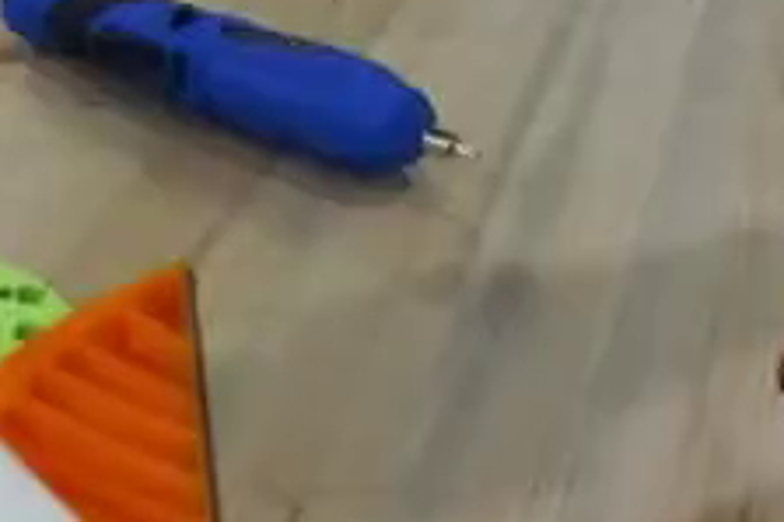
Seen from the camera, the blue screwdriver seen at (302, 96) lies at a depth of 51.5 centimeters.
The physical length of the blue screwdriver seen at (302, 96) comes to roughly 22.1 centimeters.
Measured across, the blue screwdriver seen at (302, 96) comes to 4.4 centimeters.
